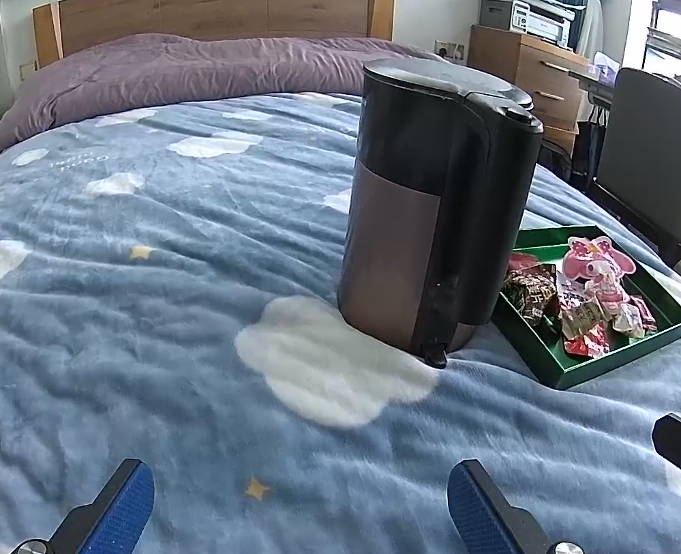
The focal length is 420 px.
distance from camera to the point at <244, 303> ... 39cm.
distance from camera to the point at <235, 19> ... 150cm.
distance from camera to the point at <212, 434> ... 27cm.
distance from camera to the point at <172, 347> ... 34cm.
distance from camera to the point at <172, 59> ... 117cm.
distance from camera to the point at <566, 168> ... 165cm.
